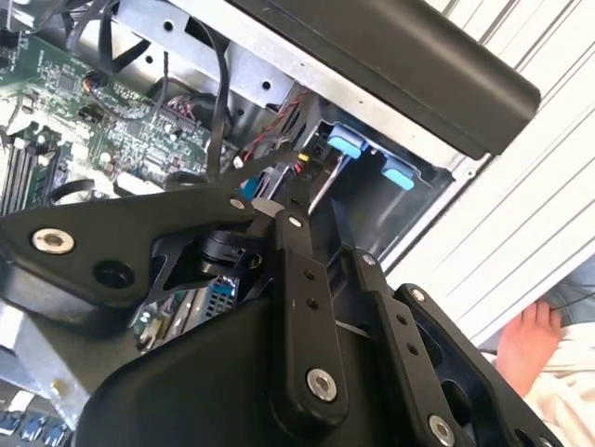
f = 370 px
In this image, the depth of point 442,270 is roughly 0.416 metres.
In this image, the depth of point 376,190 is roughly 0.251 metres.
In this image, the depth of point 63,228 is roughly 0.070 metres.
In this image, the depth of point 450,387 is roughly 0.097 metres.
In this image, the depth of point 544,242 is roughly 0.393 metres.
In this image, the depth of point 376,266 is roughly 0.125 metres.
